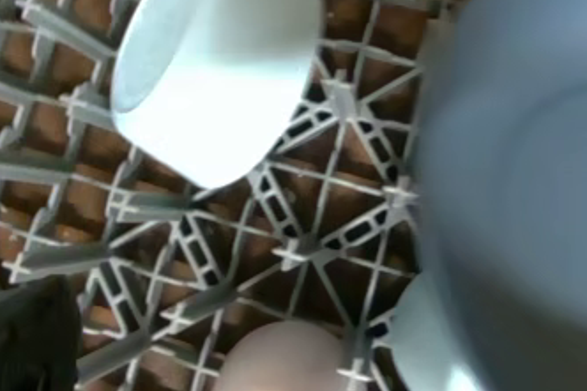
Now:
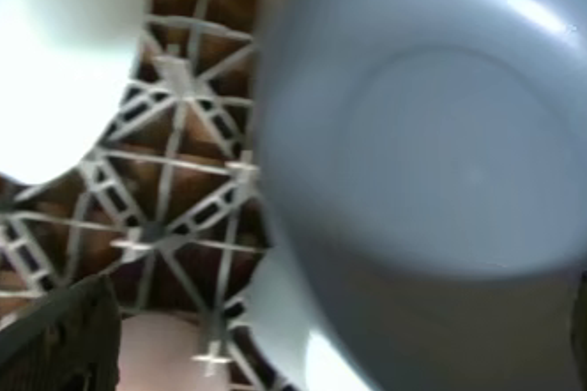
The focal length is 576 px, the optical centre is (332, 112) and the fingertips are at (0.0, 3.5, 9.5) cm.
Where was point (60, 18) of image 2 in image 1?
[246, 42]
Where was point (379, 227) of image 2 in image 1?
[534, 269]
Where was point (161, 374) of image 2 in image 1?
[303, 380]
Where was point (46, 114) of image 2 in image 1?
[228, 127]
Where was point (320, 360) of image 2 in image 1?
out of view
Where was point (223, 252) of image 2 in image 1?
[372, 271]
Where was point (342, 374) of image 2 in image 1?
out of view
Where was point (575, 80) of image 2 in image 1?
out of view
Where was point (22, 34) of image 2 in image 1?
[214, 55]
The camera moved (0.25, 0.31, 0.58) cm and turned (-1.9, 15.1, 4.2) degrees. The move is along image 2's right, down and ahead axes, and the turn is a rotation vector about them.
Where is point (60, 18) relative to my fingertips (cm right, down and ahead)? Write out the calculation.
Same point in image 1: (246, 42)
Lens distortion: small, but there's too little parallax to triangulate reliably
Depth ~ 20.4 cm
Right of the camera = (x - centre x) * depth / focal length = (60 - 332) * 20.4 / 576 = -9.6 cm
Down from the camera = (y - centre y) * depth / focal length = (18 - 112) * 20.4 / 576 = -3.3 cm
Offset = (right, down, depth) - fingertips = (-9.6, -3.3, 20.4) - (0.0, 3.5, 9.5) = (-9.6, -6.8, 10.9) cm
Between the fingers? no
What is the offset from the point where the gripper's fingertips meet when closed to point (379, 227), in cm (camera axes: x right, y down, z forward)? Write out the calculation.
Same point in image 1: (534, 269)
Lens distortion: small
Corrected for the turn = (534, 269) rotated by (1.9, -15.1, -4.2) degrees = (383, 232)
Parallax in y = 232 - 227 = 5 px, too small to triangulate
Depth ~ 22.1 cm
Right of the camera = (x - centre x) * depth / focal length = (379 - 332) * 22.1 / 576 = 1.8 cm
Down from the camera = (y - centre y) * depth / focal length = (227 - 112) * 22.1 / 576 = 4.4 cm
Offset = (right, down, depth) - fingertips = (1.8, 4.4, 22.1) - (0.0, 3.5, 9.5) = (1.8, 0.9, 12.6) cm
Between the fingers? no
